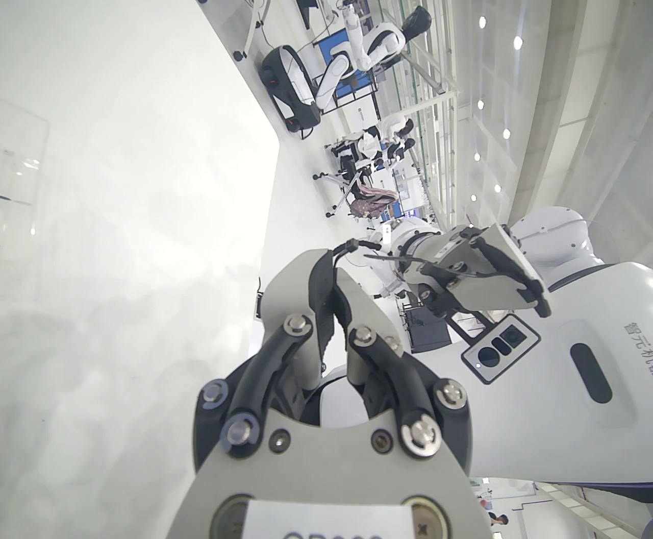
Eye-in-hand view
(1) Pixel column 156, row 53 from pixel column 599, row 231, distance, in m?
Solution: About 5.084 meters.
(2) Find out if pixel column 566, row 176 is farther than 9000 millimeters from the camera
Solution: No
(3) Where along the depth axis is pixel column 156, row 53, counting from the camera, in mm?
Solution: I'd estimate 276 millimeters.
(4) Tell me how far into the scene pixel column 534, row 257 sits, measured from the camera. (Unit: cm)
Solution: Depth: 40.7 centimeters.
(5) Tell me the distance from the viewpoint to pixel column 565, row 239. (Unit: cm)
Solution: 38.1 centimeters.
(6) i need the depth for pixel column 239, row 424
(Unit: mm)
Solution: 65 millimeters or so.
